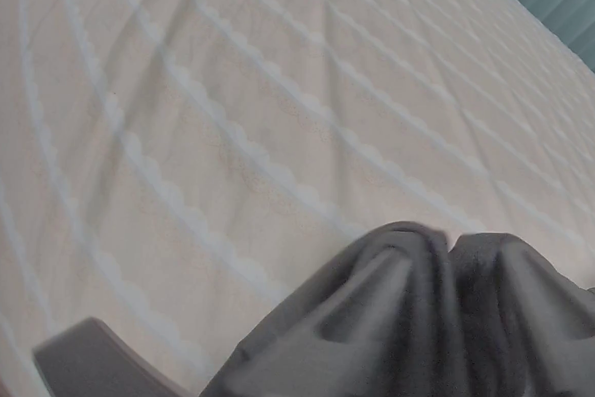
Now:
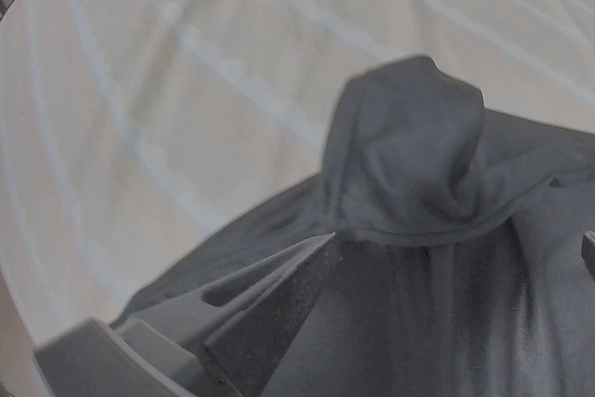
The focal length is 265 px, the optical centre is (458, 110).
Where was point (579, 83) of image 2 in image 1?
[470, 213]
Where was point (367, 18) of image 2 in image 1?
[290, 153]
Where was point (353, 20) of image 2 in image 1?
[278, 155]
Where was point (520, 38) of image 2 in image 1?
[423, 173]
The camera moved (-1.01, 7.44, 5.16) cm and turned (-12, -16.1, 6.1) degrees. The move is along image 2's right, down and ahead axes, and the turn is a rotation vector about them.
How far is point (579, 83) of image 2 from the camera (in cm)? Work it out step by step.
Match in image 1: (470, 213)
Lens distortion: too large to triangulate
Depth by eye ≈ 23.7 cm
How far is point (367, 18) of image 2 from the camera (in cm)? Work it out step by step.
Match in image 1: (290, 153)
Lens distortion: too large to triangulate
Depth by eye ≈ 19.4 cm
